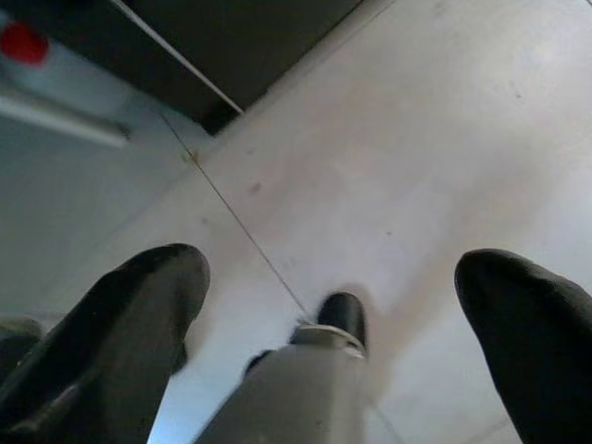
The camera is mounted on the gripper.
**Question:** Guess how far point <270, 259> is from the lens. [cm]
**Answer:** 62.6

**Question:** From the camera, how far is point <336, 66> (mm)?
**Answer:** 599

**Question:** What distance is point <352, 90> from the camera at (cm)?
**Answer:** 59.7

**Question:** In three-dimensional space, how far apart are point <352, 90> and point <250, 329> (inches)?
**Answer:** 15.6

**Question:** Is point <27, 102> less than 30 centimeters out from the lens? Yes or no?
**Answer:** no

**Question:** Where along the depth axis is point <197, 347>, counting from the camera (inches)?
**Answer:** 25.5

